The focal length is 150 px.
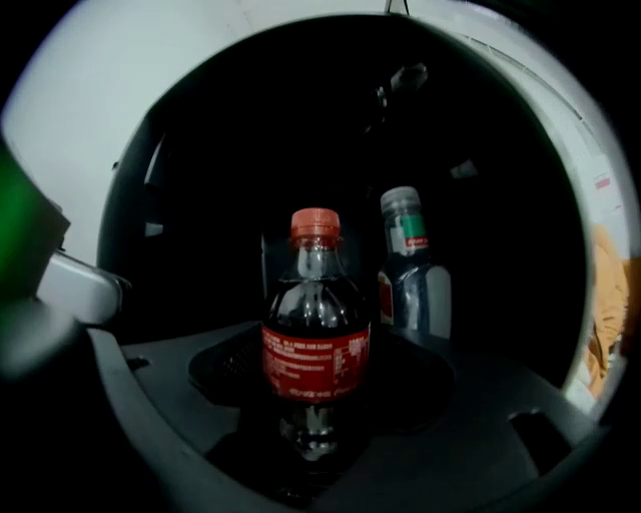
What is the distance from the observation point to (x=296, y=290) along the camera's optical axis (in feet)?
0.217

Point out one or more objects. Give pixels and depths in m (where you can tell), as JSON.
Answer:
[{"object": "cola bottle", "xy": [315, 346], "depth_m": 0.054}, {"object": "clear bottle", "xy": [413, 281]}]

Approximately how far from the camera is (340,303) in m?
0.064

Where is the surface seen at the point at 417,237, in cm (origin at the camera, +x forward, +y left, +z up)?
(11.9, -8.4, 1.1)

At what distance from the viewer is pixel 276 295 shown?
0.233 ft

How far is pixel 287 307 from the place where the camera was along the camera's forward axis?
6.3 centimetres

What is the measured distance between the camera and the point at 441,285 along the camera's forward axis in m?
0.110

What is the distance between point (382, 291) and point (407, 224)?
0.210ft

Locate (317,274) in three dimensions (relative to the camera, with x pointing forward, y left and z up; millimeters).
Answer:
(69, 1, -11)

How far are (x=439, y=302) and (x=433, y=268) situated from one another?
3.1 centimetres

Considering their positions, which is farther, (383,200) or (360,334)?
(383,200)

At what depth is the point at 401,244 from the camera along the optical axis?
0.128 metres

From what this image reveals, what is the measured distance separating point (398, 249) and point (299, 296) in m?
0.106

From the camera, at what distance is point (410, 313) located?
0.110 metres

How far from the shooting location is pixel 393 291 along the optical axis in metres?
0.118

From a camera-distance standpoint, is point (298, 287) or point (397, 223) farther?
point (397, 223)

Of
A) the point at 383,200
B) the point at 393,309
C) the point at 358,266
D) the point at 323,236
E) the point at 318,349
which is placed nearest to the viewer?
the point at 318,349
